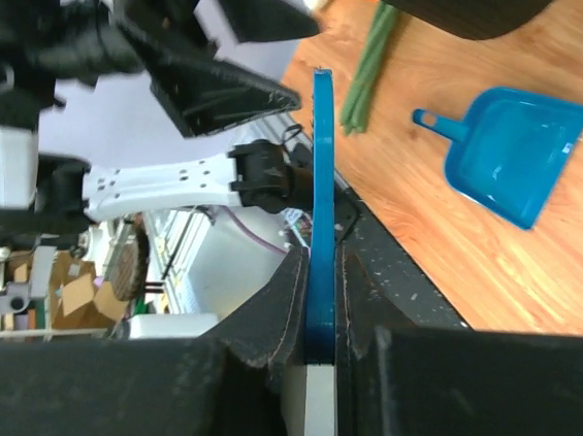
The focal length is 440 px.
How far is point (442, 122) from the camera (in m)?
0.505
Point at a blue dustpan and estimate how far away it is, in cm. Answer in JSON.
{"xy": [516, 134], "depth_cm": 45.2}
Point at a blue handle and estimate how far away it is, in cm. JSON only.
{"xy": [443, 126], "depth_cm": 50.3}
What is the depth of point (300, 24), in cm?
34.4
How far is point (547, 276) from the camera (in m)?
0.412
